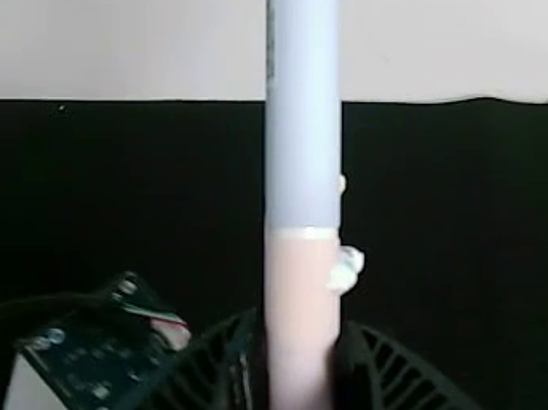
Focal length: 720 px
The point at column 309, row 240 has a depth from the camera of 13.5 cm.
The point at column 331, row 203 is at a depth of 13.7 cm.
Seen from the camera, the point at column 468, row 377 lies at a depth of 38.5 cm.
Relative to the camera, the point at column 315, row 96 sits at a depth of 13.5 cm.
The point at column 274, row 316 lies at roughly 13.7 cm from the camera.
